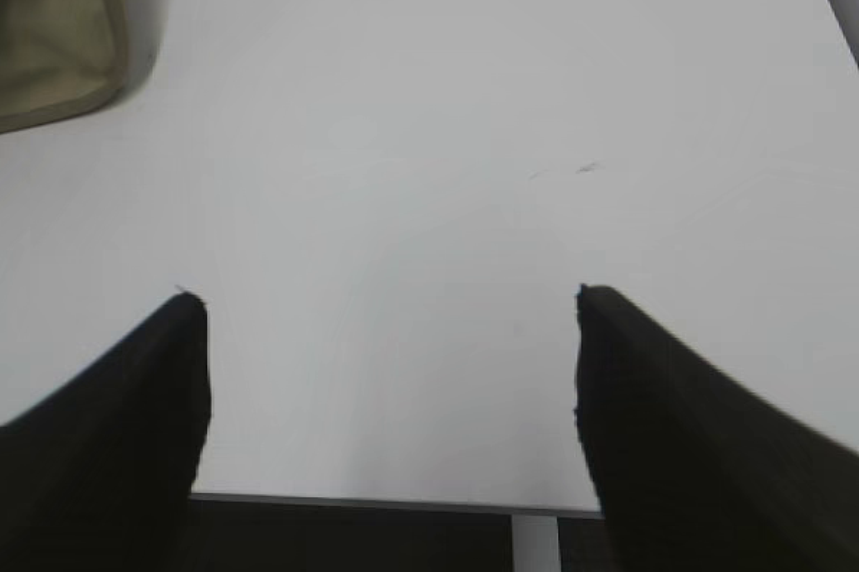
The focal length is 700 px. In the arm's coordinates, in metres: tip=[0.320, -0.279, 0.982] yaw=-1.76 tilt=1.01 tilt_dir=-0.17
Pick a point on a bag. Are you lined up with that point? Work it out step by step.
Bag: at (25, 3)
Spot straight below the gripper: (403, 547)
Gap right in the picture ≈ -0.219 m
Gap up in the picture ≈ 0.289 m
Picture right, in the arm's axes = (cos(yaw), sin(yaw)) = (cos(-1.76), sin(-1.76)) = (-0.188, -0.982)
Picture up, in the arm's axes = (-sin(yaw), cos(yaw)) = (0.982, -0.188)
Move = gap right · picture right + gap up · picture up = -0.219 · (-0.188, -0.982) + 0.289 · (0.982, -0.188) = (0.325, 0.161) m
Goal = tip + move = (0.320, -0.279) + (0.325, 0.161) = (0.645, -0.118) m
Length of the move = √(0.325² + 0.161²) = 0.363 m
Lined up (within 0.02 m)? 0.363 ≥ 0.02, so no
